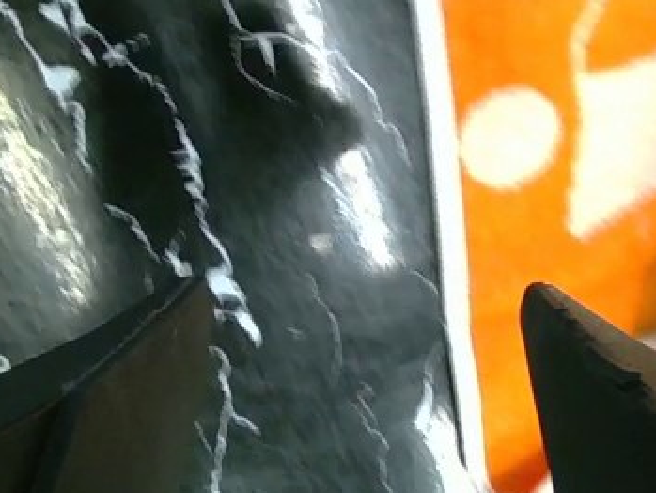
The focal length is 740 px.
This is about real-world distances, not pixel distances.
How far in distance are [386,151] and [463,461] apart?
0.390 feet

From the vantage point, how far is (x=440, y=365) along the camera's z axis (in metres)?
0.242

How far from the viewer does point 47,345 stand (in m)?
0.209

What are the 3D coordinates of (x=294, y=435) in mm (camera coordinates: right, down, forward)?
(-10, 60, 239)

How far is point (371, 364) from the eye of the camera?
23.6 cm

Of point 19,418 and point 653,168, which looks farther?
point 653,168

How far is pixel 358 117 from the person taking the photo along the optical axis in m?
0.204

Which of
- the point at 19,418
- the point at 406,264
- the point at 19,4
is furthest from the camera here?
the point at 406,264

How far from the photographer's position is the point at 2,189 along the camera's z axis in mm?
191

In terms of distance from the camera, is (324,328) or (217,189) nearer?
(217,189)

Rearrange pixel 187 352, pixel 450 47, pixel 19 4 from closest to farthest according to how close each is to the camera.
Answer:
pixel 187 352
pixel 19 4
pixel 450 47

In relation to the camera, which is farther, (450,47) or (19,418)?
(450,47)

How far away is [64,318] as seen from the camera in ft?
0.680

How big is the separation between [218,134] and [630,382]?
0.440ft

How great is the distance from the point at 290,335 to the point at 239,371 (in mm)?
19

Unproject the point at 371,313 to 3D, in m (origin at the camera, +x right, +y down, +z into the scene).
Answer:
(0.014, 0.021, 0.229)

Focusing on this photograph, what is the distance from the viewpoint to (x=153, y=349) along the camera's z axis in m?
0.112

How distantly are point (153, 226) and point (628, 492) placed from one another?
147 mm

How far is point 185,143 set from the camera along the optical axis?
19.6 centimetres

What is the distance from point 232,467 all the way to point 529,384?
0.102 m

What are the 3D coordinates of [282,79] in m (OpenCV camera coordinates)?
(-0.012, -0.045, 0.196)

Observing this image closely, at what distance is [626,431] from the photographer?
0.087m

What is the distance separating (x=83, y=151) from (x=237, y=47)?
0.157 feet
